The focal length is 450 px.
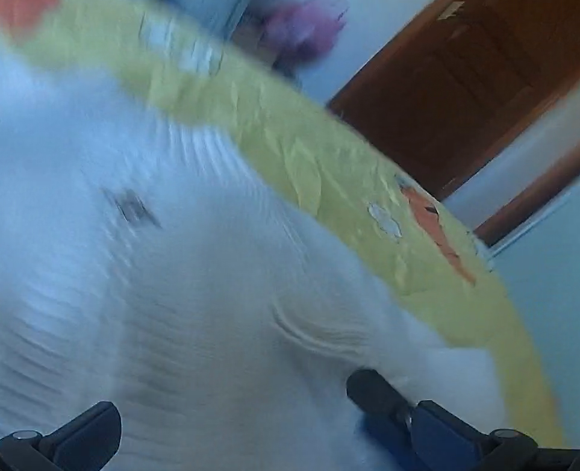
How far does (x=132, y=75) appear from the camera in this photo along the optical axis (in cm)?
34.9

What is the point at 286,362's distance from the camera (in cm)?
25.7

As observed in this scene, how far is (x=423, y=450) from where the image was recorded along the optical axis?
123 mm

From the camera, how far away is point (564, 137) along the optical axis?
2.128m

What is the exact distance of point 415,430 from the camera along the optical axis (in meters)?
0.130

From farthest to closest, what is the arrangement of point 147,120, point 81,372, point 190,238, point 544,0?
point 544,0, point 147,120, point 190,238, point 81,372

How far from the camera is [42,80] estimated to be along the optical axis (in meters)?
0.258

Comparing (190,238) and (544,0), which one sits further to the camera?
(544,0)

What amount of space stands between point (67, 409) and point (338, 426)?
0.522 feet

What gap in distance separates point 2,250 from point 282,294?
0.571 feet

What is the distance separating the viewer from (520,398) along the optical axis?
1.601 ft

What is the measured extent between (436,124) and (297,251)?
227.4cm

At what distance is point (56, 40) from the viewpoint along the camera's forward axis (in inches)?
12.22

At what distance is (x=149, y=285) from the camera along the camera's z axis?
22.7 centimetres

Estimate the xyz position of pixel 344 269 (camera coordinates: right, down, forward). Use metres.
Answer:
(0.044, 0.027, 0.362)

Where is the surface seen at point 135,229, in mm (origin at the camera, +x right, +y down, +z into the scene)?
(-87, -5, 244)

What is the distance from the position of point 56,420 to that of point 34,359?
0.090 ft

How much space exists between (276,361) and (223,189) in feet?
0.429

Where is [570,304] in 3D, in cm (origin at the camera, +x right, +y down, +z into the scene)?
(78.1, 16.3, 106.9)

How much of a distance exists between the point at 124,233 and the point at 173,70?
0.228 meters

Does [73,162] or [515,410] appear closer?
[73,162]

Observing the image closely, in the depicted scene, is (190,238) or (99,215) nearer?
(99,215)

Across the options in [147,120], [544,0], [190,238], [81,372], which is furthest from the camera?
[544,0]
